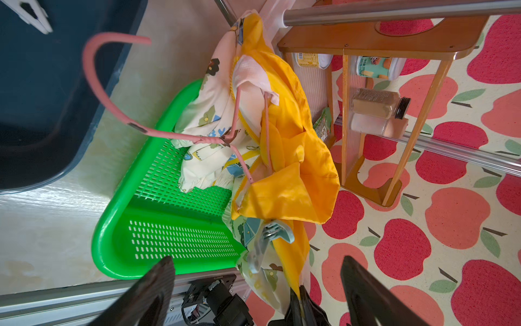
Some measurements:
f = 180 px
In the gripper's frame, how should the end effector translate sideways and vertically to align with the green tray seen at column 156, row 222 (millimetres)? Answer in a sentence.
It's 182 mm to the left and 155 mm down.
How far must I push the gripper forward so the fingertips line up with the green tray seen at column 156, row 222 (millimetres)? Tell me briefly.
184 mm.
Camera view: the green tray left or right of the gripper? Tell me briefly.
My answer: left.
